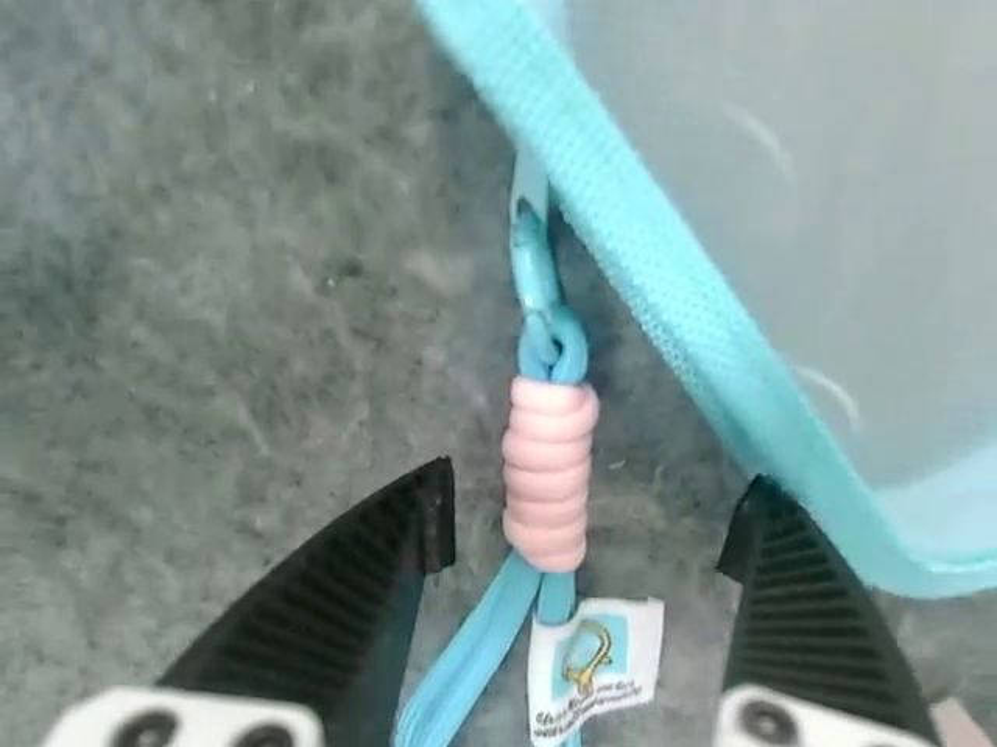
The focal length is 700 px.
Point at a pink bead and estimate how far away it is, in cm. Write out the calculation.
Location: (549, 472)
Edges: (504, 471), (589, 479)
Size in pixels = sqrt((589 - 504)^2 + (479 - 471)^2) = 85 px
Real size: about 1.5 cm
Distance from the camera = focal length * real size / size in pixels = 700 * 1.5 / 85 = 12.4 cm
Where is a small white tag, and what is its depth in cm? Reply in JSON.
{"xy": [591, 662], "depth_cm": 14.9}
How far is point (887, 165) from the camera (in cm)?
11.1
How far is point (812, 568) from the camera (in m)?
0.102
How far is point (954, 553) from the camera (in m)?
0.134
